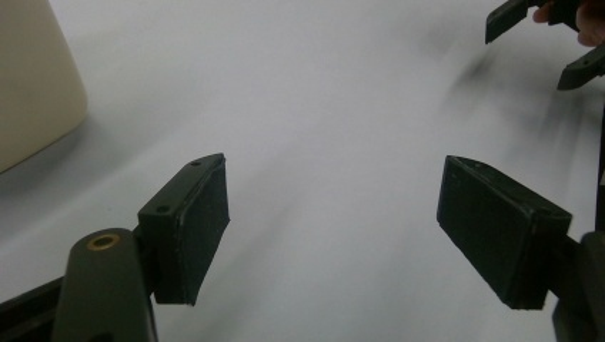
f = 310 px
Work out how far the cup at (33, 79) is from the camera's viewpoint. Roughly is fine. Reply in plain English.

The camera is separated from the cup at (33, 79) by 5 inches.

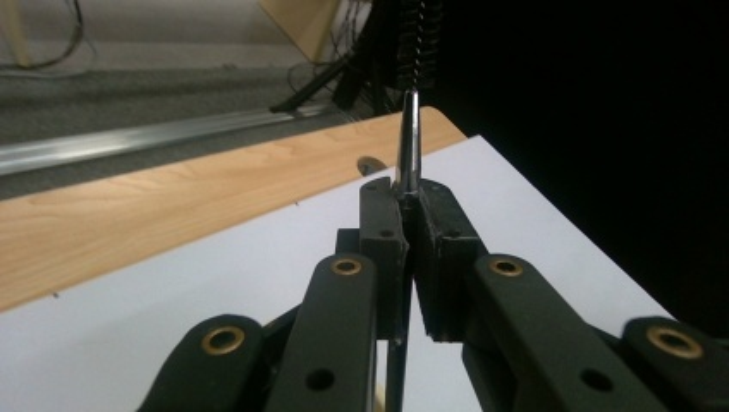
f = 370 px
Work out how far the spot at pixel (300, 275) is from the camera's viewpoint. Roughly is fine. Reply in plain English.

The camera is separated from the spot at pixel (300, 275) by 13 inches.

